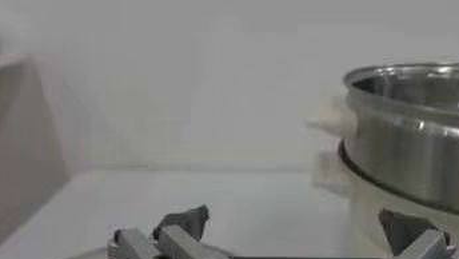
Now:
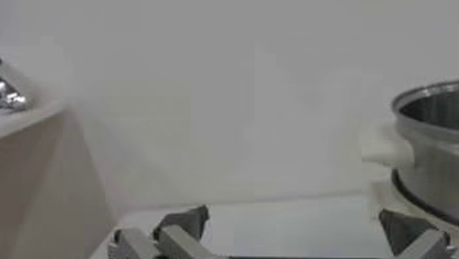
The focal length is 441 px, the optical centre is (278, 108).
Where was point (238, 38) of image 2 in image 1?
[209, 4]
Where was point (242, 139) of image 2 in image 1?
[205, 107]
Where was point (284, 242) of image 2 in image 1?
[237, 209]
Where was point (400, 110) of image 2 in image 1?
[354, 84]
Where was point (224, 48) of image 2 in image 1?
[195, 14]
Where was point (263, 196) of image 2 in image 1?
[221, 165]
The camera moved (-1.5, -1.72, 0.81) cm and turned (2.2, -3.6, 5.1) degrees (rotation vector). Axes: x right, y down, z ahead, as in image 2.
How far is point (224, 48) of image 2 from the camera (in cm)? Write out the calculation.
In image 1: (195, 14)
Lens distortion: small
Without the rotation = (195, 14) rotated by (-2.2, 3.6, -5.1) degrees = (217, 39)
Parallax in y = 39 - 48 = -9 px, too small to triangulate
Depth ≈ 72.4 cm
